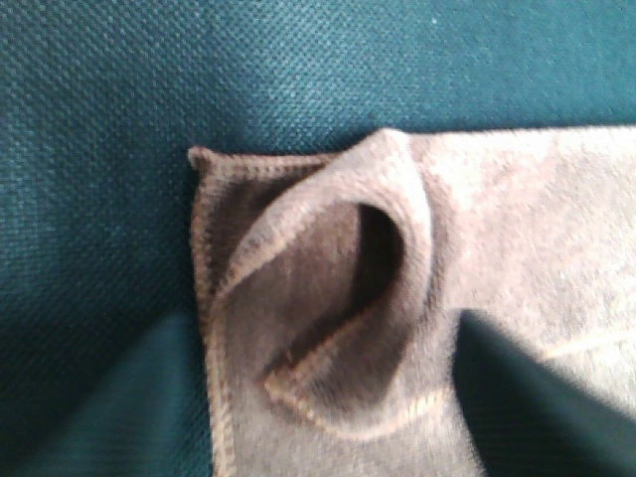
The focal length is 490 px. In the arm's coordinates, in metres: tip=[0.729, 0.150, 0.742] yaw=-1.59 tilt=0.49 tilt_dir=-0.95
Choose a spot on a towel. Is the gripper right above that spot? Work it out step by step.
Towel: pixel (339, 262)
Spot straight below the gripper: (310, 341)
Offset right in the picture ≈ 0.008 m
Offset up in the picture ≈ 0.019 m
Picture right, in the arm's axes = (cos(yaw), sin(yaw)) = (cos(-1.59), sin(-1.59)) = (-0.019, -1.000)
Picture up, in the arm's axes = (-sin(yaw), cos(yaw)) = (1.000, -0.019)
Move = offset right × picture right + offset up × picture up = 0.008 × (-0.019, -1.000) + 0.019 × (1.000, -0.019) = (0.019, -0.008) m
Goal = tip + move = (0.729, 0.150) + (0.019, -0.008) = (0.748, 0.142) m
Distance to move = √(0.019² + (-0.008)²) = 0.021 m
Lined up (within 0.02 m)? 0.021 ≥ 0.02, so no
